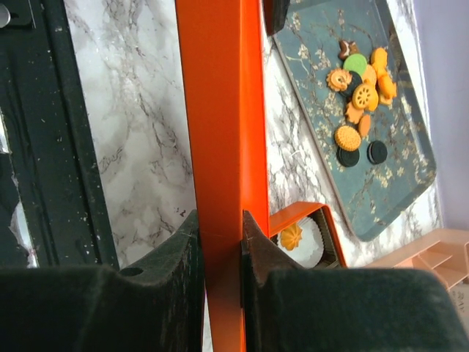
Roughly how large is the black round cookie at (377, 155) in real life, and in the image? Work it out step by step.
True size ≈ 4.4 cm
Opposite edges: (377, 141), (377, 163)
Size in pixels = 163 − 141 = 22 px
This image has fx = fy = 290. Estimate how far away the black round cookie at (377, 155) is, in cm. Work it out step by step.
Distance = focal length × true size ÷ size in pixels = 290 × 4.4 ÷ 22 = 58.0 cm
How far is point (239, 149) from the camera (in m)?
0.084
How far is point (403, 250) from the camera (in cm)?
59.5
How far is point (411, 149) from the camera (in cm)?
62.8
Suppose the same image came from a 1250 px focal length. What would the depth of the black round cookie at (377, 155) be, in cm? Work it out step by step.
Distance = focal length × true size ÷ size in pixels = 1250 × 4.4 ÷ 22 = 250.0 cm
